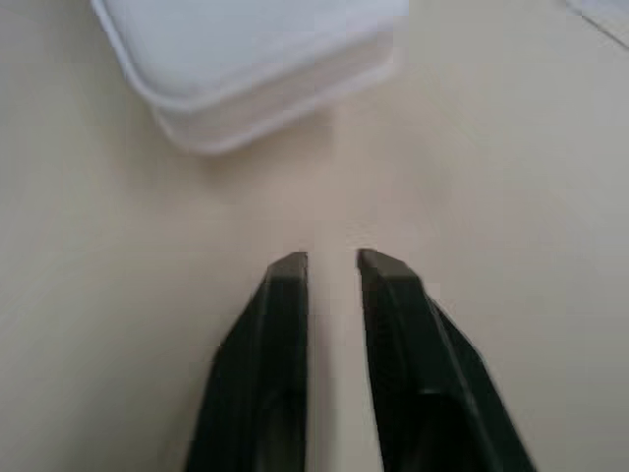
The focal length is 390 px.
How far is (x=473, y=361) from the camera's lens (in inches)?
2.48

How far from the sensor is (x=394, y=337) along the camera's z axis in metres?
0.064

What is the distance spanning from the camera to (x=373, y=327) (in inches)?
3.02

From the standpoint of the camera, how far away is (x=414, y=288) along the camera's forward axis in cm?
7.2

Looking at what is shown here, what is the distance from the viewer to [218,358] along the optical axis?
0.064 m
